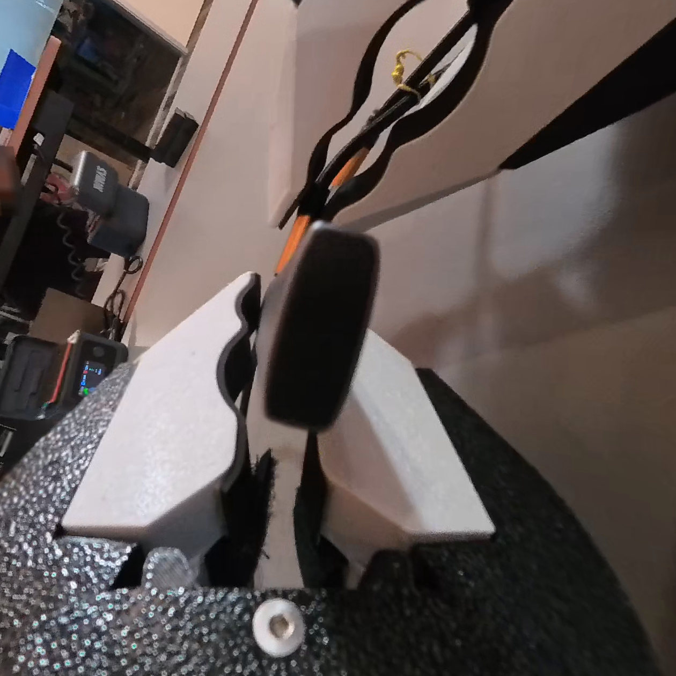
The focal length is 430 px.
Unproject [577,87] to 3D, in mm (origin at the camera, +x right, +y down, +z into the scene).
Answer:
(49, -54, 99)

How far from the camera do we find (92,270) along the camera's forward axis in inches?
72.08

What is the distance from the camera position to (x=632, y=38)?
9.2 cm

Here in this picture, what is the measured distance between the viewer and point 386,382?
0.307 feet

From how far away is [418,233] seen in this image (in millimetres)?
191

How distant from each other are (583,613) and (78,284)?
202.8 cm

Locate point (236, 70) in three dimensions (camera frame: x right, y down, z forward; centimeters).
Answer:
(-10.6, -26.8, 41.1)

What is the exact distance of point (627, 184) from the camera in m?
0.143

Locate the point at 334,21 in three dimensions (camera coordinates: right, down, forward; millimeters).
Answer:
(-2, -71, 95)

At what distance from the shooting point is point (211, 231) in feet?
1.112

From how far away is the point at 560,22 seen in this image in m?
0.092

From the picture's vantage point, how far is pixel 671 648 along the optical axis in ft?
0.356

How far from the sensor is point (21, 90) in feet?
4.649
